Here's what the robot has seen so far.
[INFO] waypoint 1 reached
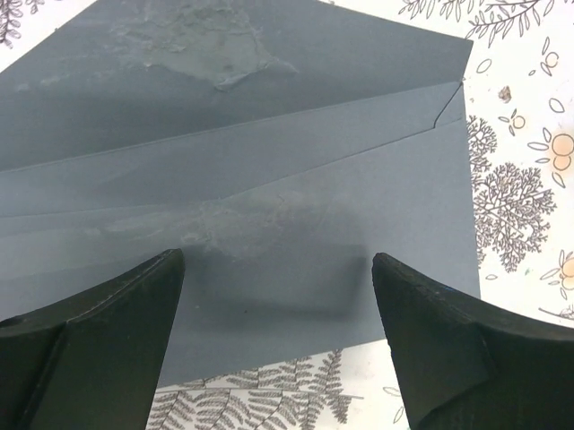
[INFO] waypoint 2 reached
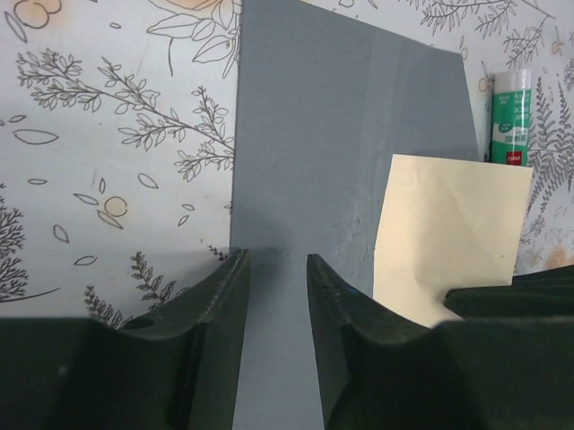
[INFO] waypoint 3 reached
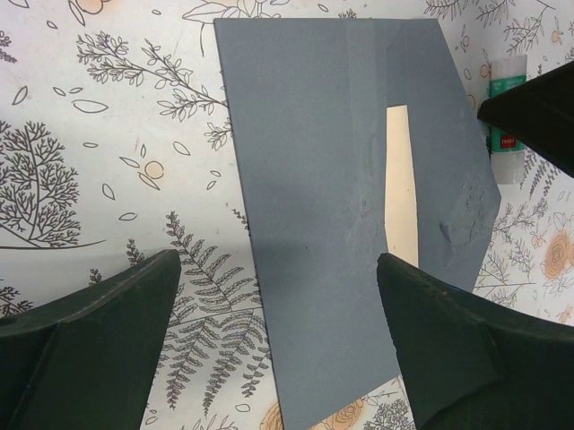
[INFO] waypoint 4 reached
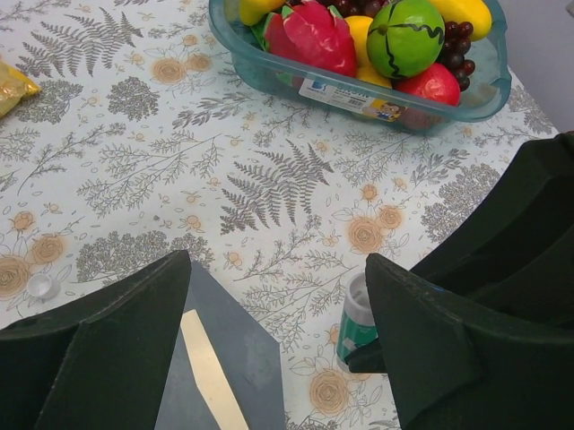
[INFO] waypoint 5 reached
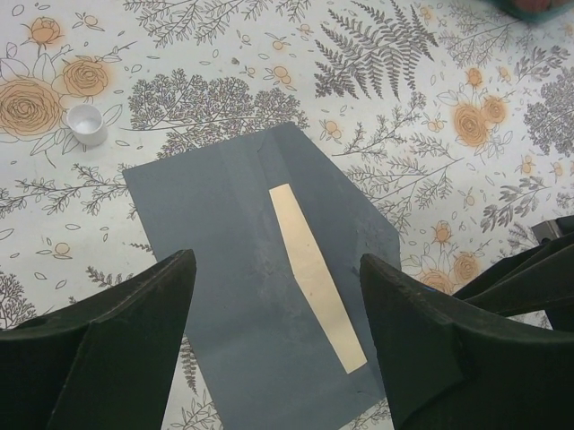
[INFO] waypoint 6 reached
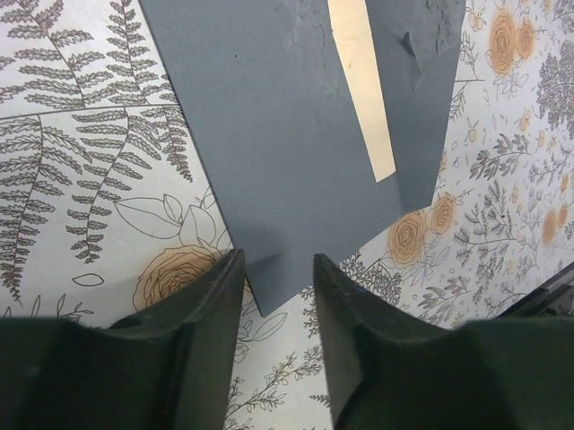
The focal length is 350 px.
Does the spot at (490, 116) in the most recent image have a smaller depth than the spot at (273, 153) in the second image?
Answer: Nope.
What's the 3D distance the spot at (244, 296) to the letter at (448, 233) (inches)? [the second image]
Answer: 4.9
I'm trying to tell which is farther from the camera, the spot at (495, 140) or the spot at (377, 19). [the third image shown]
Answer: spot at (495, 140)
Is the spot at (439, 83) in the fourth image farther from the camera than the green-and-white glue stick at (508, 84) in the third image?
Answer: Yep.
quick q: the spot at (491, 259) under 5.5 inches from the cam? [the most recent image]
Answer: Nope.
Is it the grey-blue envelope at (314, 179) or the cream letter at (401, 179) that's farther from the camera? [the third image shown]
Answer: cream letter
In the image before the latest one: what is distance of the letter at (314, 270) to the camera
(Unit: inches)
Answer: 10.2
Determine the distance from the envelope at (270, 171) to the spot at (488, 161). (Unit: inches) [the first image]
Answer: 3.8
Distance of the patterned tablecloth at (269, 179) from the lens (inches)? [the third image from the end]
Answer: 16.2
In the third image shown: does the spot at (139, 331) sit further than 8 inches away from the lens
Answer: Nope.
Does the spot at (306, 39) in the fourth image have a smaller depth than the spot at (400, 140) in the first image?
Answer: Nope.
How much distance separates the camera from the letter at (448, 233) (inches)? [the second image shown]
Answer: 7.7
